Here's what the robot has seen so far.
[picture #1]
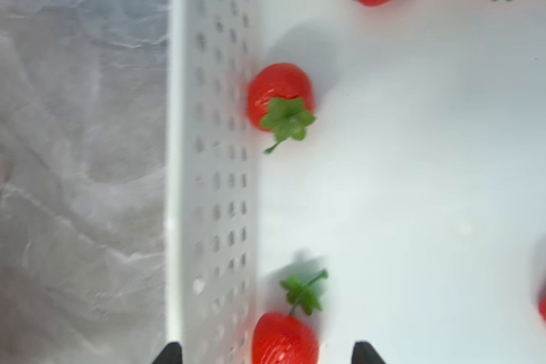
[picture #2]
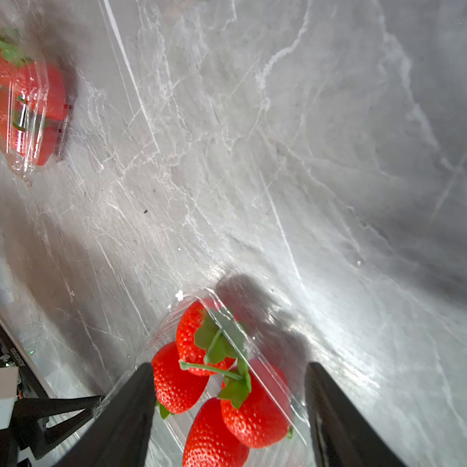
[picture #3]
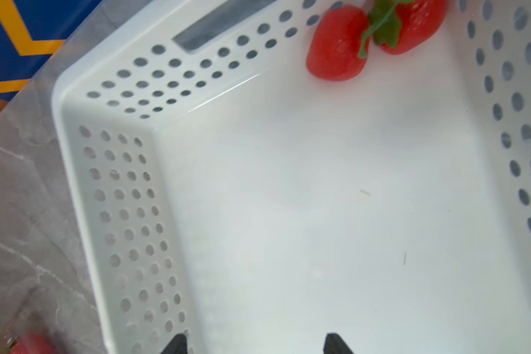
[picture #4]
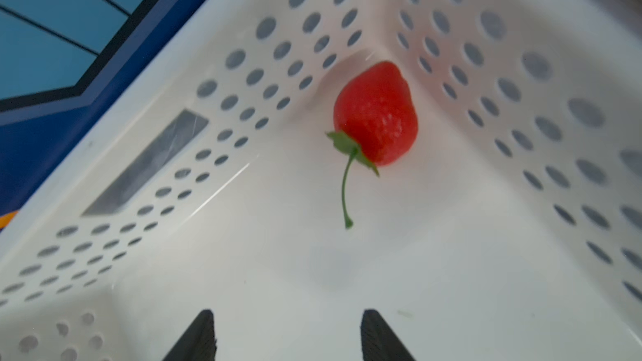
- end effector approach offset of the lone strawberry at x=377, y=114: 5.3cm
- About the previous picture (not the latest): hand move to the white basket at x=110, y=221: 10.5cm left, 0.2cm up, 8.9cm forward
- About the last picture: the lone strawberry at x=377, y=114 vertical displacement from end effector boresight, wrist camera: 5.4cm up
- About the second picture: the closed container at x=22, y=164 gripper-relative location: 18.2cm left, 3.3cm up, 16.1cm forward
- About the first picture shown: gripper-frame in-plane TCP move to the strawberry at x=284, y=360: 0.8cm right, 6.4cm down
